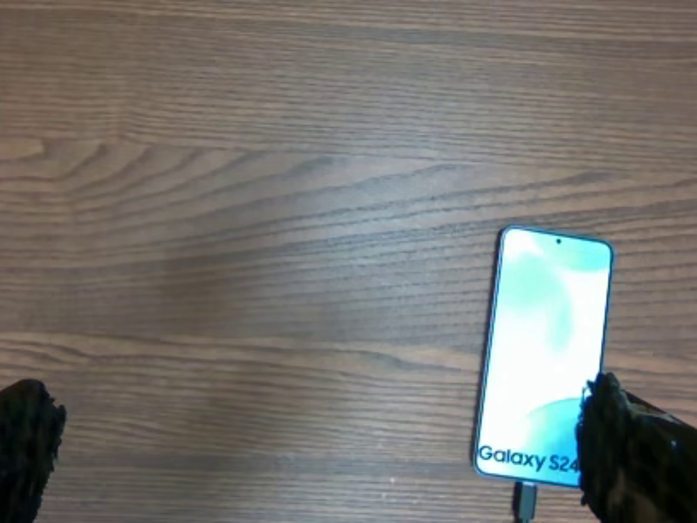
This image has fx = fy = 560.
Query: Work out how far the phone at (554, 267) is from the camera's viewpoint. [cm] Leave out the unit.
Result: 36.0
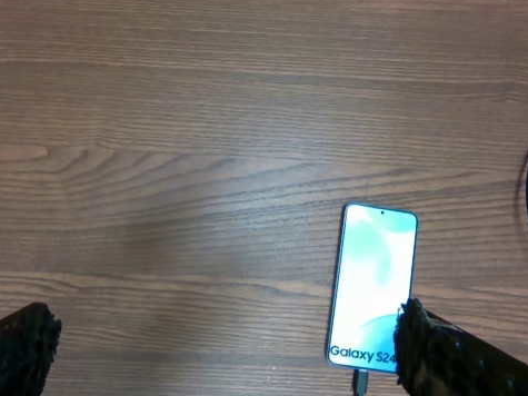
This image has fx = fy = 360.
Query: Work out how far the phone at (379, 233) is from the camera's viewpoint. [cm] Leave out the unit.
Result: 35.9
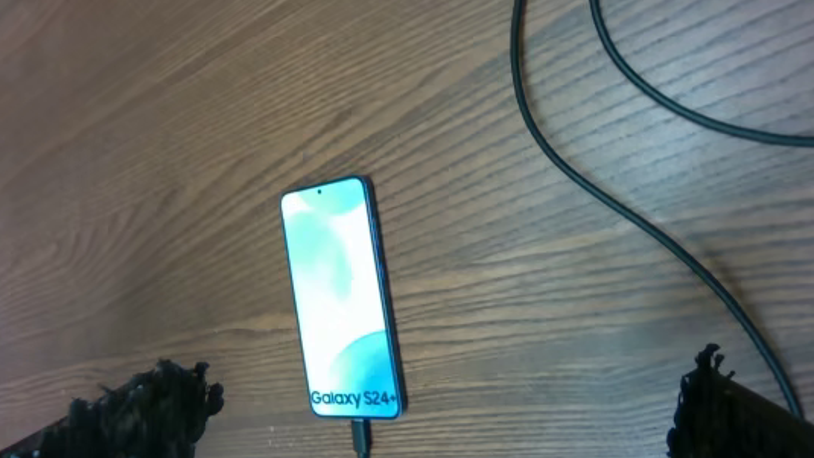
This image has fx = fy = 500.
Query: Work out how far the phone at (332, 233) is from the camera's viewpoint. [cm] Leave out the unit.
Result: 33.1
